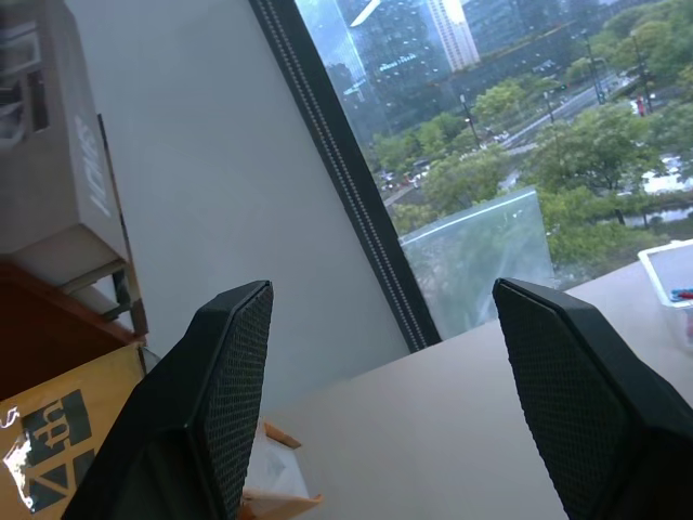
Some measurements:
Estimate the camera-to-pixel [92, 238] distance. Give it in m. 0.19m
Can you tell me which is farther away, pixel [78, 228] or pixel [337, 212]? pixel [337, 212]
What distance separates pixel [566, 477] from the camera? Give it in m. 0.07m
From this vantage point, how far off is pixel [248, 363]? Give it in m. 0.08m
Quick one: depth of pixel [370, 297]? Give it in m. 0.82m
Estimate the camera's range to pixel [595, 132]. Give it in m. 0.85m
